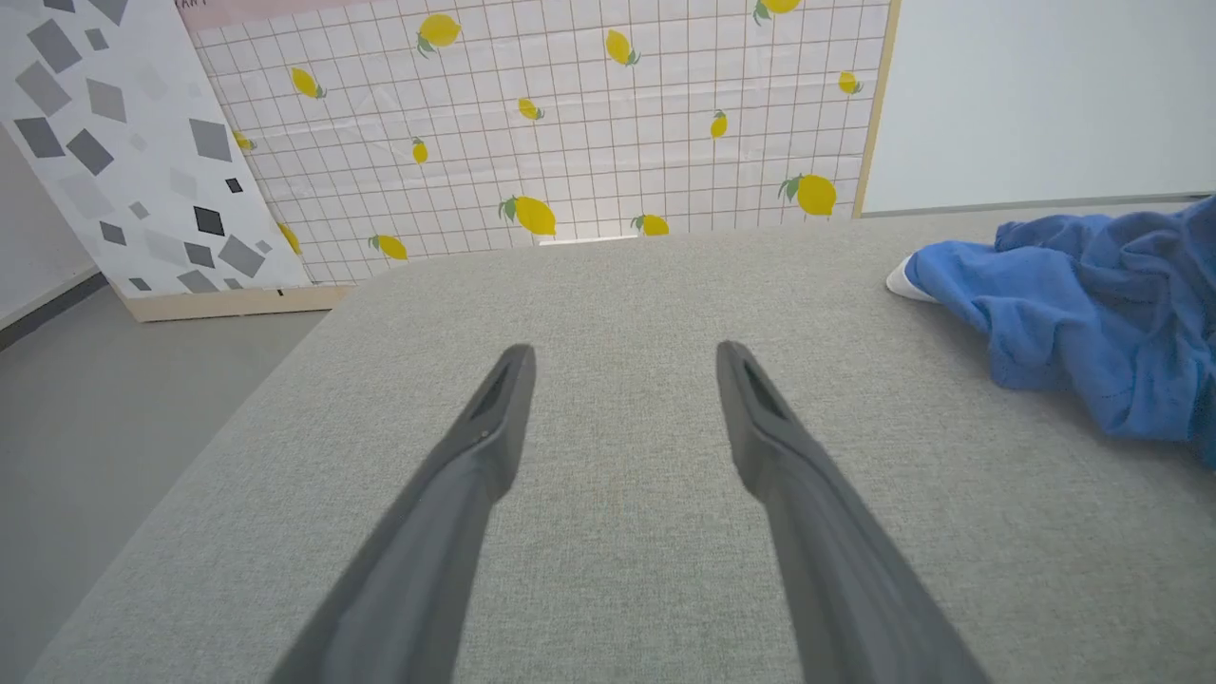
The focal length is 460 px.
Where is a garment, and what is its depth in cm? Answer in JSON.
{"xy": [1092, 294], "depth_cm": 24.5}
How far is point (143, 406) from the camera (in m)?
0.939
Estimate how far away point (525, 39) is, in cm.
80.6
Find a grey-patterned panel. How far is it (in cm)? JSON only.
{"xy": [115, 151], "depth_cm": 92.7}
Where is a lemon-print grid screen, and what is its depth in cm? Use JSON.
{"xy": [569, 123], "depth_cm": 88.3}
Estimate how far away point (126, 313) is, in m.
1.284
